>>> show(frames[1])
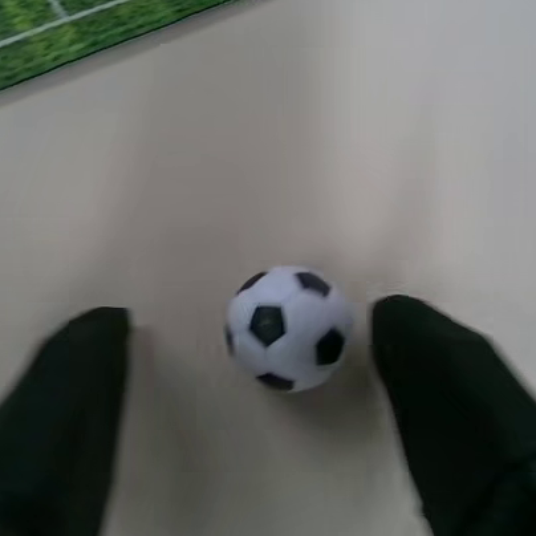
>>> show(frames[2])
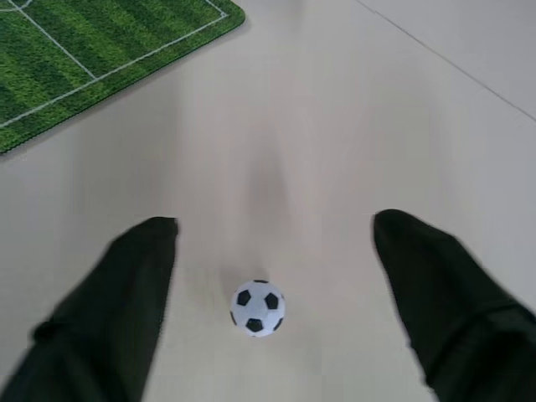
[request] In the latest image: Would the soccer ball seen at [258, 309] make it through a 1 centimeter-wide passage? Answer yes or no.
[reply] No
